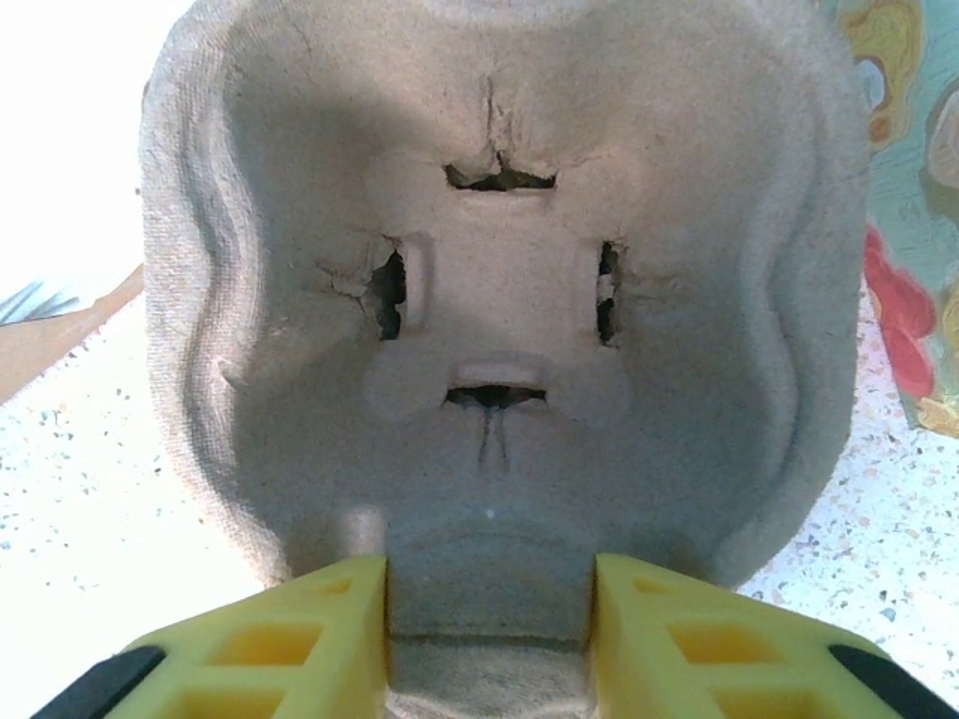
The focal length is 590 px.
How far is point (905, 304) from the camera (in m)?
0.164
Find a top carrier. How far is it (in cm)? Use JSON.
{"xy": [495, 300], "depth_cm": 12.5}
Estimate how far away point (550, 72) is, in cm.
9.8
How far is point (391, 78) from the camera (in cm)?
10.1
